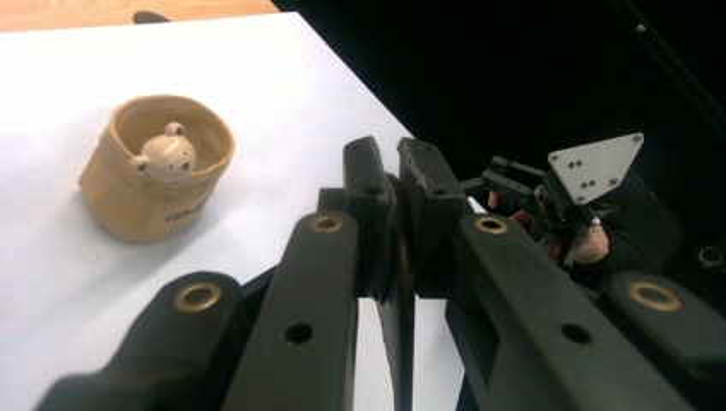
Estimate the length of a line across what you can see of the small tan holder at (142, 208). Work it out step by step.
Real size: about 10.5 cm
Edges: (117, 235), (191, 100)
Size in the image = sqrt((191 - 117)^2 + (235 - 100)^2) = 154 px
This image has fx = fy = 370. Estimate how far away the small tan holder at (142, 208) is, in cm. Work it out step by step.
Depth = focal length * real size / size in the image = 370 * 10.5 / 154 = 25.2 cm
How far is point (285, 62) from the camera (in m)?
0.51
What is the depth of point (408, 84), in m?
1.23
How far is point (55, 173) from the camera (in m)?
0.26
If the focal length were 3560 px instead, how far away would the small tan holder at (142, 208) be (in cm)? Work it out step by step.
Depth = focal length * real size / size in the image = 3560 * 10.5 / 154 = 242.7 cm
